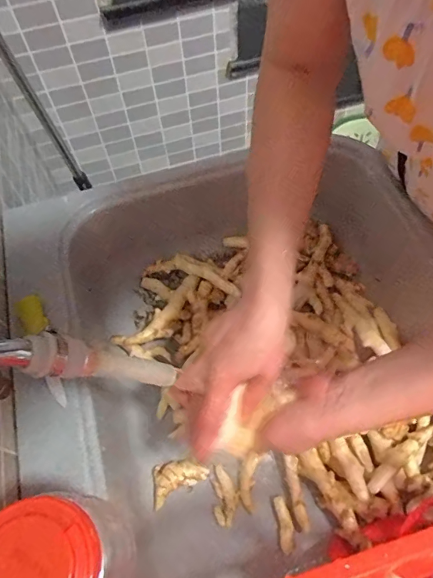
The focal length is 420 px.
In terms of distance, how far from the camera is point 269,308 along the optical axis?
375 mm

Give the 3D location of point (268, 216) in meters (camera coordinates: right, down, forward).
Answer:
(0.048, -0.066, 0.382)

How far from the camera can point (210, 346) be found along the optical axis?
397mm

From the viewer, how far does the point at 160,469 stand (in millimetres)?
550

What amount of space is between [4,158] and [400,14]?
61.2 cm

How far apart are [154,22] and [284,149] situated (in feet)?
1.901

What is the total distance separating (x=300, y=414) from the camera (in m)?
0.391

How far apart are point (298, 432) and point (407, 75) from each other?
0.300 meters

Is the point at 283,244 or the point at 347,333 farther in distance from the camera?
the point at 347,333

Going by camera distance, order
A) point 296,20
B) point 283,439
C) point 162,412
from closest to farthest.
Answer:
point 296,20, point 283,439, point 162,412

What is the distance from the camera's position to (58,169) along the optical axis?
3.177ft

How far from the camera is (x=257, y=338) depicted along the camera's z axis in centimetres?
37.2

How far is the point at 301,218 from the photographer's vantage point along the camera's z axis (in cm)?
38.8

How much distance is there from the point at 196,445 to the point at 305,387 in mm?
119

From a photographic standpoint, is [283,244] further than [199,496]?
No

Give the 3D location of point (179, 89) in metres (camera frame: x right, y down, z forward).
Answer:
(-0.085, -0.453, 0.951)

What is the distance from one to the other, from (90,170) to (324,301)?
67.3 centimetres

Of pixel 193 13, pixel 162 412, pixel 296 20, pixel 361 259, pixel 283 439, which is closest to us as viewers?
pixel 296 20

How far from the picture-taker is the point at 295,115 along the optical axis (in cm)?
37.6

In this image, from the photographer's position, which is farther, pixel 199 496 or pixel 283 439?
pixel 199 496

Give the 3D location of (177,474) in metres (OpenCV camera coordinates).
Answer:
(-0.050, 0.241, 0.543)

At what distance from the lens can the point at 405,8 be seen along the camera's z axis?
24.7 centimetres

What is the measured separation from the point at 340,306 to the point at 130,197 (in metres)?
0.358
